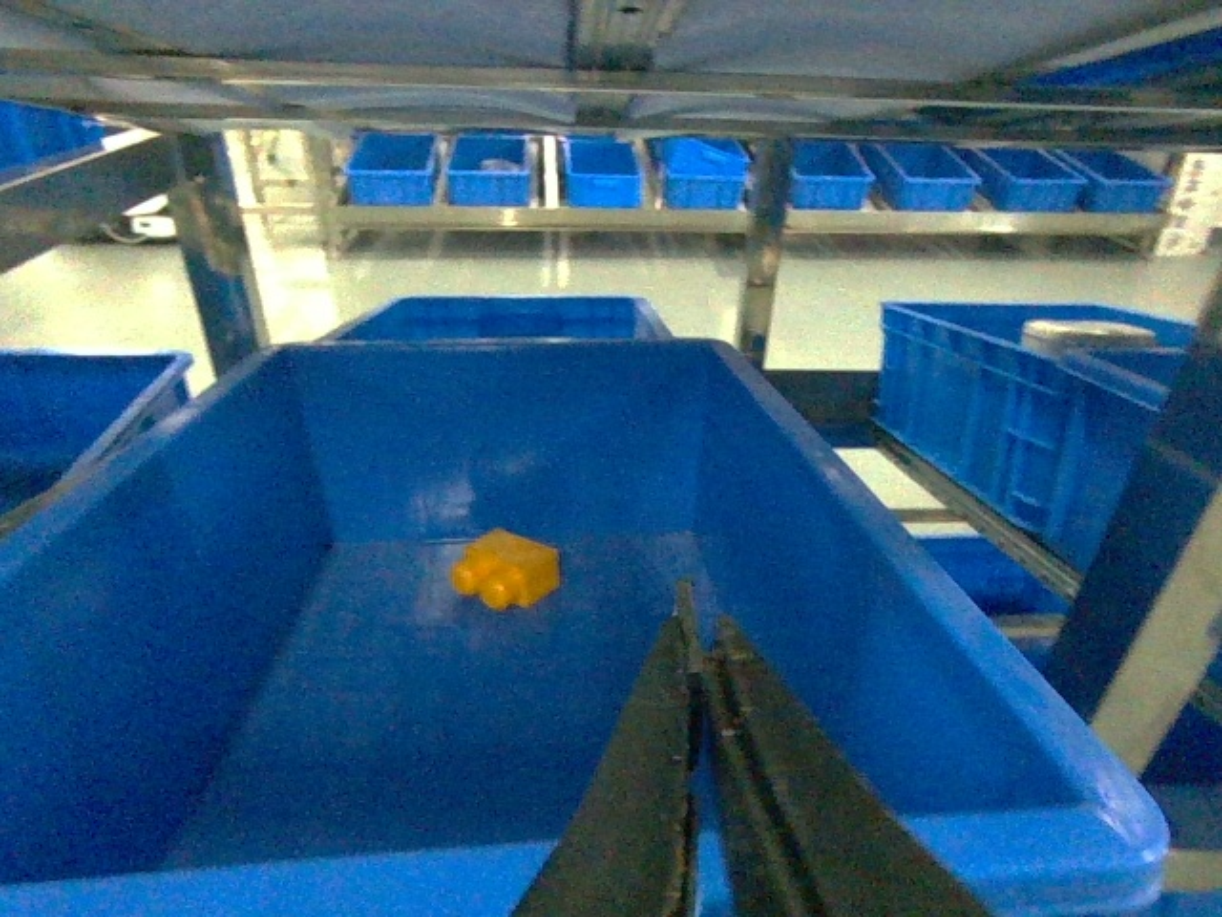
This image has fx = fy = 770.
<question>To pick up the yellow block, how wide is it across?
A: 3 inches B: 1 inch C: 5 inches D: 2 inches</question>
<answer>A</answer>
